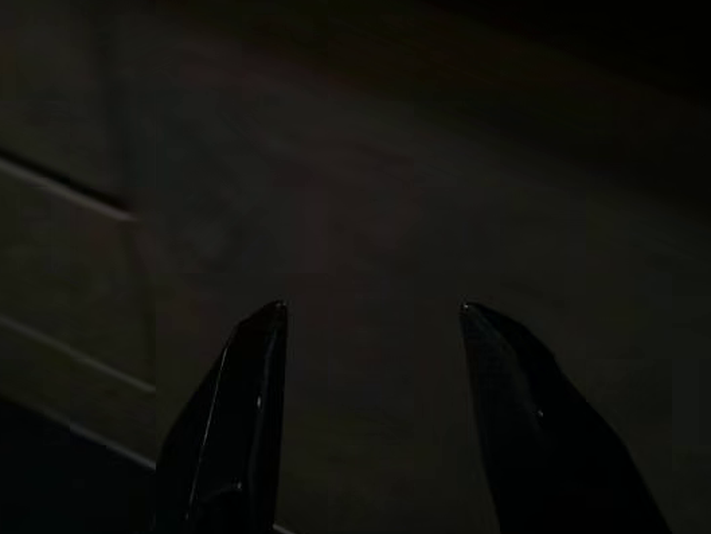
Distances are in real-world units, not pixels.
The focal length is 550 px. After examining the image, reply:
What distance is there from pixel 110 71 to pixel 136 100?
1.7 centimetres

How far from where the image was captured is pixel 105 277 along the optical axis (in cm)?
40.2

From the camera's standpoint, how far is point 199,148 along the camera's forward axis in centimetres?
27.6

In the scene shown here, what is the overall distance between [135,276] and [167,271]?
1.43 inches

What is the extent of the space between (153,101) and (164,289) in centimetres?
16.2

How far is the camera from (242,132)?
26.0 centimetres

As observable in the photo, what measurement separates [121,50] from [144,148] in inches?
2.24

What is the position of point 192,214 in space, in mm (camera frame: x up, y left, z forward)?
(31, 96, 316)

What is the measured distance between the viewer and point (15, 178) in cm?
34.8

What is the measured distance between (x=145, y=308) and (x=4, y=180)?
0.433 ft

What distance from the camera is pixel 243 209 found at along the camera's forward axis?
0.30m

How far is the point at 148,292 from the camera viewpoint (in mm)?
395

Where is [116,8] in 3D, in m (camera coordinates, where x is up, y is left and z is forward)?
(0.114, 0.105, 0.230)

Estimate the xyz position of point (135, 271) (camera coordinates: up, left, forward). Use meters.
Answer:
(-0.002, 0.157, 0.380)

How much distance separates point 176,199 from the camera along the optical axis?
0.31 metres

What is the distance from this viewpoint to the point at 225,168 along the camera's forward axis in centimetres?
28.1

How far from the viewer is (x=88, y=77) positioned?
0.864 feet

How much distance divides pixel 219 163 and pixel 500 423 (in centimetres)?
22.7
